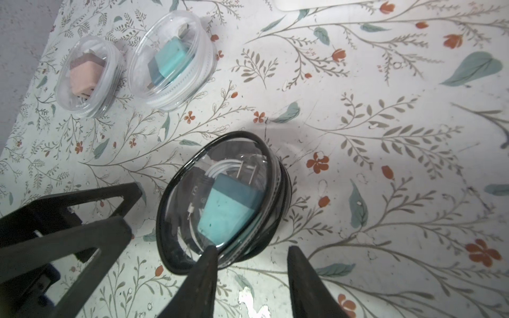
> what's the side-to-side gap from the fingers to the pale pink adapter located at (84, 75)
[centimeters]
left 22.9
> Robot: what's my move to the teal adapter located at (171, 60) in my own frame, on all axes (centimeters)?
left 8.4, up 8.8 and forward 13.8
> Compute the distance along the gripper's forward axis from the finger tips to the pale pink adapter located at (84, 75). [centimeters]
19.5
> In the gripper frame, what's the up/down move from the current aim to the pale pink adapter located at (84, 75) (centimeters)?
up 7.2
